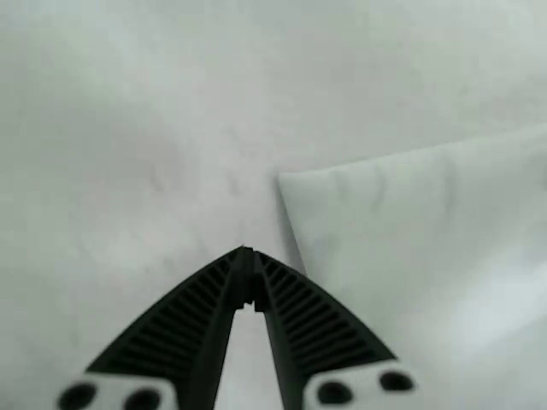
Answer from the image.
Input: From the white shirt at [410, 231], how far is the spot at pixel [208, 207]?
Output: 9.0 cm.
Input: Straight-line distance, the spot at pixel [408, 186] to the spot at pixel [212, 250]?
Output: 9.0 cm.
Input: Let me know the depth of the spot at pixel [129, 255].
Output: 17.3 cm.
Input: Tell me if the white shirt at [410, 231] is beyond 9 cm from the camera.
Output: Yes.
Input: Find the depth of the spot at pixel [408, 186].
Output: 16.4 cm.
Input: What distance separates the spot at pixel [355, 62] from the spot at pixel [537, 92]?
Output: 7.3 cm.
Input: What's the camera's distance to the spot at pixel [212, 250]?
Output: 17.3 cm.
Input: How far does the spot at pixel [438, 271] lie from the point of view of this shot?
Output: 17.9 cm.
